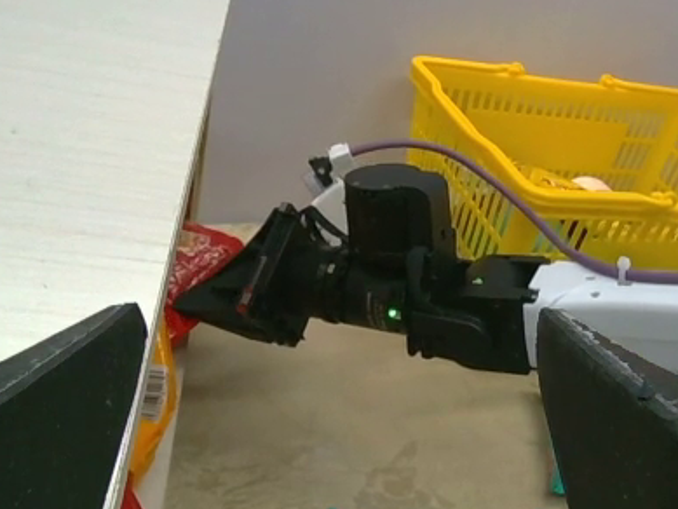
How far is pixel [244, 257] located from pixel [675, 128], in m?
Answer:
Close to 0.698 m.
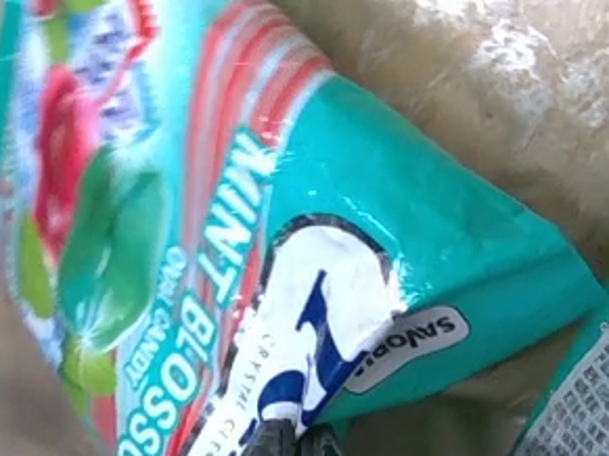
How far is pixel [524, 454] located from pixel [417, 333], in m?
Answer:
Close to 0.031 m.
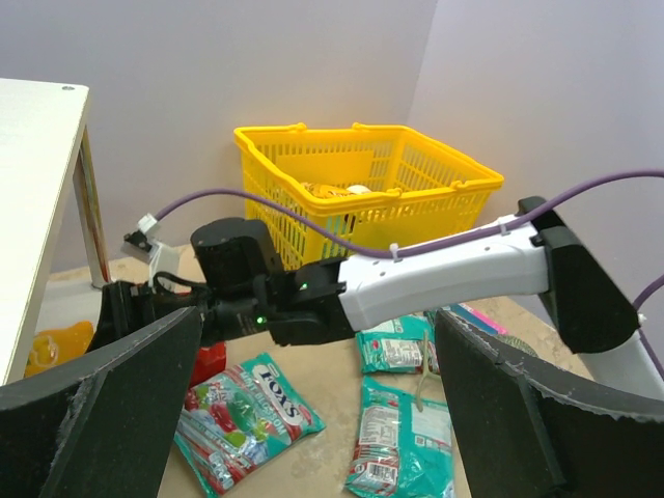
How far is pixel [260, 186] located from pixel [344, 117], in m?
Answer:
Close to 0.315 m.
